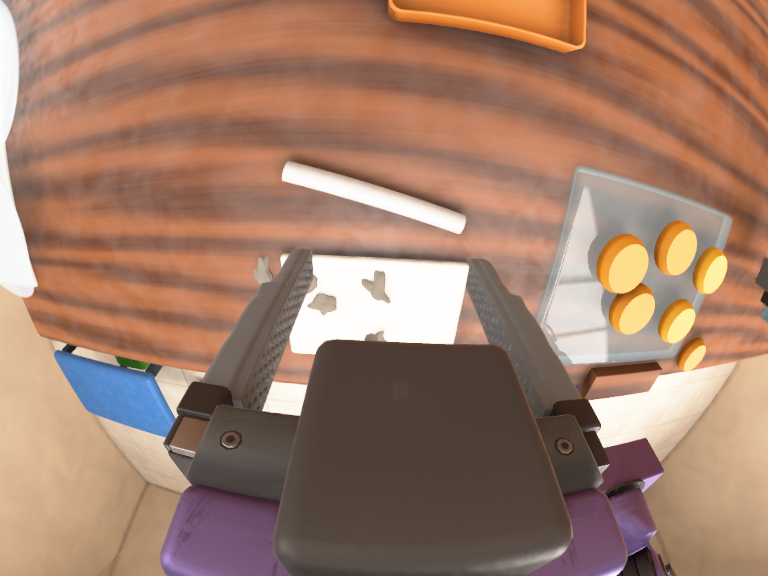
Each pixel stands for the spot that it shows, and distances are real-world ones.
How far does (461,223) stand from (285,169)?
155 mm

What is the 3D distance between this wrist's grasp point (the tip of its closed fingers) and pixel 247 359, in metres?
0.10

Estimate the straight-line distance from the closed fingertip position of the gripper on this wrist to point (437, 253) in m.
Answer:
0.15

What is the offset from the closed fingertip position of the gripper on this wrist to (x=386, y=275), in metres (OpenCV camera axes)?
(-0.001, -0.001, 0.137)

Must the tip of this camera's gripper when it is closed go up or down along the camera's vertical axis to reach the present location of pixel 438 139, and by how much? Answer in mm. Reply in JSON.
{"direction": "up", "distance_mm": 114}

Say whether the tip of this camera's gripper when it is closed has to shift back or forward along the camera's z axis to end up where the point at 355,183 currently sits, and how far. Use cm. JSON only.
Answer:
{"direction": "forward", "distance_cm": 9.0}

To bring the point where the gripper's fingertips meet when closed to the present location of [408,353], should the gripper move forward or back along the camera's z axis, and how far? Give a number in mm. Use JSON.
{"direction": "back", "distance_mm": 120}

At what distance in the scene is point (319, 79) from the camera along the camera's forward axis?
22.8 centimetres

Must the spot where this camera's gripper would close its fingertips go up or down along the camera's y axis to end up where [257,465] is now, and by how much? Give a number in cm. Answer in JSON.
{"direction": "down", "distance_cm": 4.3}

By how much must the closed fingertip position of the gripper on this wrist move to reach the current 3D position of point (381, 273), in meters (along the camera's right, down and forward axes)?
(-0.006, -0.003, 0.134)

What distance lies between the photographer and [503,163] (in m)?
0.26

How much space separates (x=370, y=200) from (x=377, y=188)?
0.038ft

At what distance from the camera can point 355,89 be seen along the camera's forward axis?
0.23 meters

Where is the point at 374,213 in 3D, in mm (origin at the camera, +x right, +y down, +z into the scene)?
(-8, -66, 286)

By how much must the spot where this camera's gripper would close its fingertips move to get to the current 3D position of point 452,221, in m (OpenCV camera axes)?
(0.055, -0.046, 0.103)

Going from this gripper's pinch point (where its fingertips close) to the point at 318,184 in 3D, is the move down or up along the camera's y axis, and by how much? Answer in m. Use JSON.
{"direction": "up", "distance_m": 0.074}

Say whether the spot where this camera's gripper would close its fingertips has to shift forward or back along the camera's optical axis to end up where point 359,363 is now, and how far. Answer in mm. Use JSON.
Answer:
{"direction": "back", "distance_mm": 123}

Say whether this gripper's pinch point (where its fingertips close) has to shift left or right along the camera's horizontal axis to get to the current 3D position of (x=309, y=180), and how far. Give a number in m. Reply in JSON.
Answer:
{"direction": "left", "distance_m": 0.065}

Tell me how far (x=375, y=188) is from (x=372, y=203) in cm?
1.3

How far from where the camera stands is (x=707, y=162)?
0.776 feet
